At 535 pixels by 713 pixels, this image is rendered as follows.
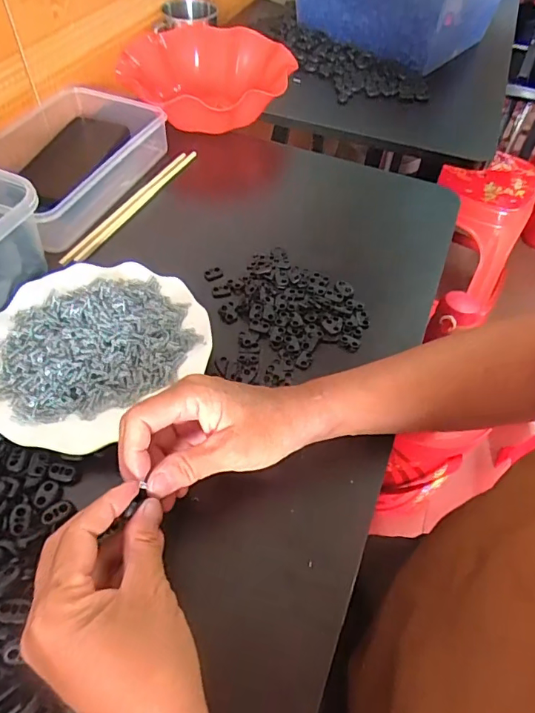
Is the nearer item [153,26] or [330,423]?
[330,423]

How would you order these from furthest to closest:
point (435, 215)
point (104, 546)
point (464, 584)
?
point (435, 215)
point (464, 584)
point (104, 546)

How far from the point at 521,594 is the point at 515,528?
0.157ft

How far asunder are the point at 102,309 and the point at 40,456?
0.419 ft

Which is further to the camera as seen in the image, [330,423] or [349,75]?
[349,75]

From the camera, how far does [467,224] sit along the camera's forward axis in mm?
1154

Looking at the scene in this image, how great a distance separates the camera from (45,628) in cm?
22.2

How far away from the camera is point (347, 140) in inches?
26.65

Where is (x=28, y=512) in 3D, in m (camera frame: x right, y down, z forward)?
(-0.161, 0.105, 0.328)

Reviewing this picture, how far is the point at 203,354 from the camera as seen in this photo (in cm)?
40.2

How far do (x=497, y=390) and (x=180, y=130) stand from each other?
525 mm

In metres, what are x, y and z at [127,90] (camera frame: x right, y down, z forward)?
(-0.184, -0.351, 0.631)

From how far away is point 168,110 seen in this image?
62.0cm

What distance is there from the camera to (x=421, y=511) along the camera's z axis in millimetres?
1080

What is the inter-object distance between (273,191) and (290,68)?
0.164 metres

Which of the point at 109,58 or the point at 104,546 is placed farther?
the point at 109,58

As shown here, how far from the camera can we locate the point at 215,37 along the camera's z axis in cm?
70.7

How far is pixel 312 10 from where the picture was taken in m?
0.827

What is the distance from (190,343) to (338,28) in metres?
0.695

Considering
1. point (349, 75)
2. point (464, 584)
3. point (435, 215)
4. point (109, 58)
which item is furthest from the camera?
point (349, 75)

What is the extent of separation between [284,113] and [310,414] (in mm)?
540

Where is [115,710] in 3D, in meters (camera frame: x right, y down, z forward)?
(-0.067, 0.155, 0.216)

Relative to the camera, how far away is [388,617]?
369 mm
